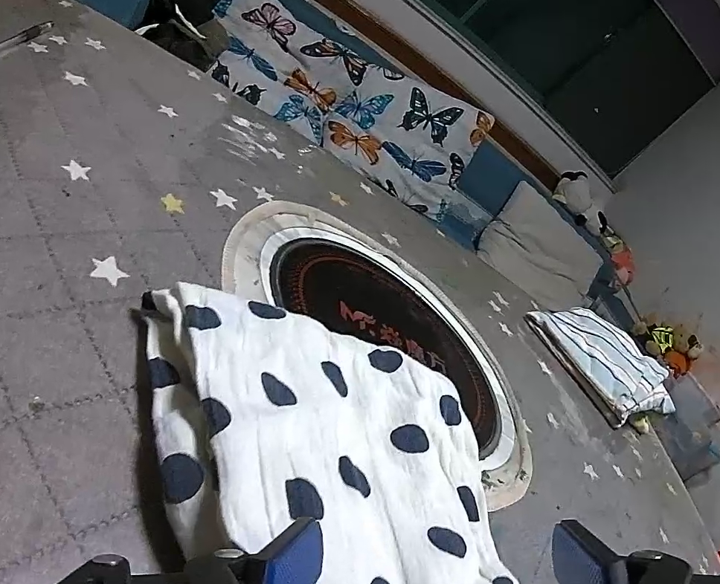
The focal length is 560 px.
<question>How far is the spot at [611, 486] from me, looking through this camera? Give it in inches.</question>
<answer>20.3</answer>
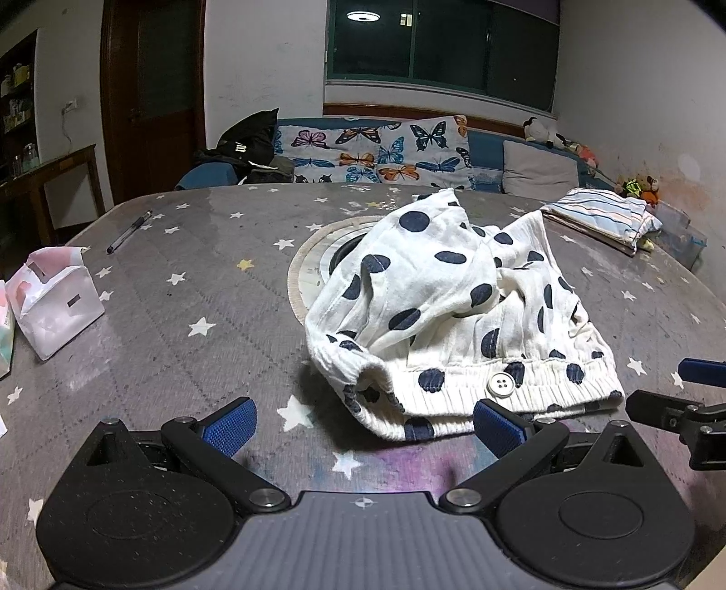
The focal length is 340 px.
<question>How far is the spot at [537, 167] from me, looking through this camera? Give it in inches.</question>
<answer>70.9</answer>
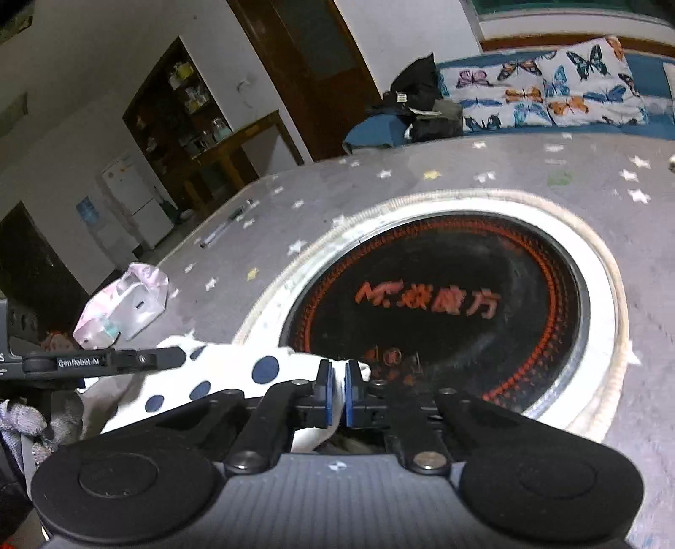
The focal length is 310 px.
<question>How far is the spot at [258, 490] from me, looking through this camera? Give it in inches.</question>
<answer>1.9</answer>
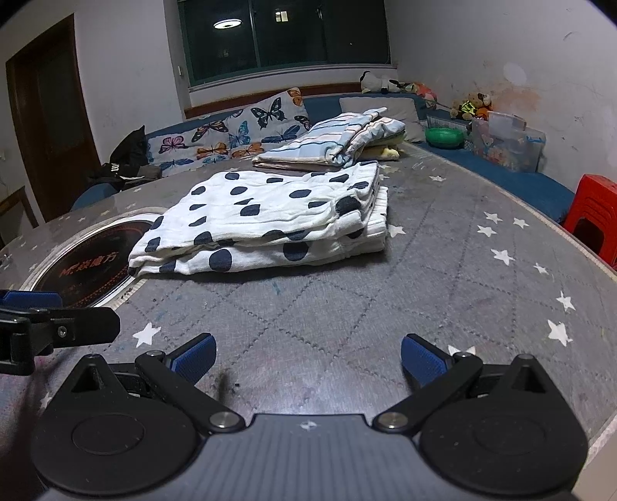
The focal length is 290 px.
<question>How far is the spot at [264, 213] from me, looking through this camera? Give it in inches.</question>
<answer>9.1</answer>
